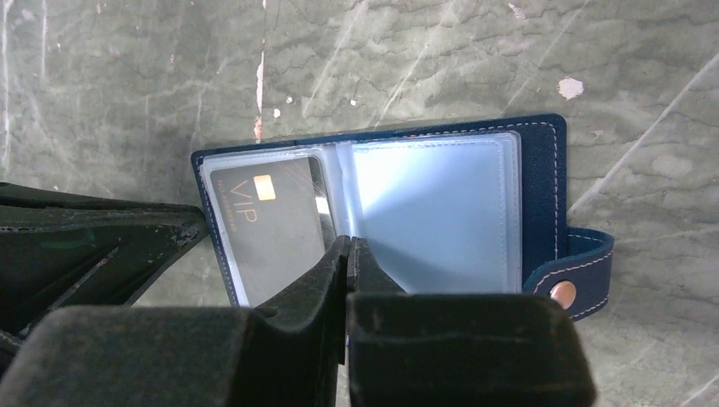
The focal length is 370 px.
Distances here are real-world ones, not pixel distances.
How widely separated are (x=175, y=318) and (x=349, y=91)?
0.408 ft

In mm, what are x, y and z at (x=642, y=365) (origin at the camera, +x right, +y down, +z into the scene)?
(105, 62, 138)

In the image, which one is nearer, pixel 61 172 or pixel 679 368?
pixel 679 368

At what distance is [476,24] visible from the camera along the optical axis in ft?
0.40

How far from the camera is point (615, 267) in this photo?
0.428 feet

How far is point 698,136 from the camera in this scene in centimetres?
11.1

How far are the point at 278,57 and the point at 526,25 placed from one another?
0.09 m

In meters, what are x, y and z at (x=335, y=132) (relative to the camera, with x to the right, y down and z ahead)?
(-0.013, -0.028, 0.152)

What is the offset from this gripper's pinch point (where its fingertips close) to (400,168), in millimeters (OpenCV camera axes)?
(19, -32, -5)

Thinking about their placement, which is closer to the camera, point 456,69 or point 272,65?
point 456,69

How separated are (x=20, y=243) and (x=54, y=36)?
122mm

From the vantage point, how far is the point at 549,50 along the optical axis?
117 millimetres

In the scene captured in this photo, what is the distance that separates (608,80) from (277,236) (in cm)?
14.3

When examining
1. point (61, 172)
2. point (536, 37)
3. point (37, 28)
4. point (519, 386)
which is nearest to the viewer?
point (519, 386)

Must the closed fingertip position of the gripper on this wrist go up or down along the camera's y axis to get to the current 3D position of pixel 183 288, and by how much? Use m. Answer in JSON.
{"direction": "down", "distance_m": 0.033}

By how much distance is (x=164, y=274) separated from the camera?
0.22 meters

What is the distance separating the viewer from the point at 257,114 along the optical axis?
16.2 cm

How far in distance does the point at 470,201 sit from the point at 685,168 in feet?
0.22

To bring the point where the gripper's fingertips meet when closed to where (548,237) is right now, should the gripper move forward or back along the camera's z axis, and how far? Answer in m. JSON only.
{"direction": "back", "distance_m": 0.019}

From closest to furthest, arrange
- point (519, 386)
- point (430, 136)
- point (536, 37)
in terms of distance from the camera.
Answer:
point (519, 386)
point (536, 37)
point (430, 136)

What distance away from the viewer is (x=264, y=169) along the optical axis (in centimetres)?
16.5

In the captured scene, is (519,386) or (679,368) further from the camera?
(679,368)

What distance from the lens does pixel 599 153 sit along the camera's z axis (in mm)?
121

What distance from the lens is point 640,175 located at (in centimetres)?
11.9

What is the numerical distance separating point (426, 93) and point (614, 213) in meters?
0.08

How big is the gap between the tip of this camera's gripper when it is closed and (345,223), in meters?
0.01

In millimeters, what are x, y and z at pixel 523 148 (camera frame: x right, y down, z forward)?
(54, -18, 126)
